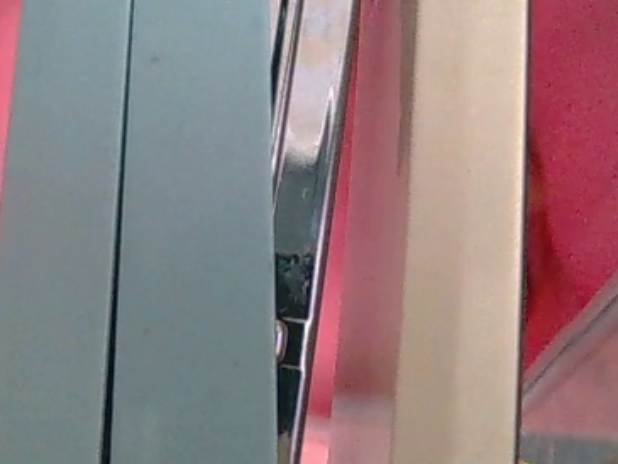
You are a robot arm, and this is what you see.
Of the spot at pixel (606, 463) and the stapler seen at (139, 259), the one in front from the camera's view is the stapler seen at (139, 259).
The spot at pixel (310, 73) sits 9 cm from the camera.
The distance from the camera to the spot at pixel (391, 39) is 8 cm.
The camera is separated from the spot at pixel (244, 207) by 6 cm.
The spot at pixel (166, 154) sits 6 cm from the camera.
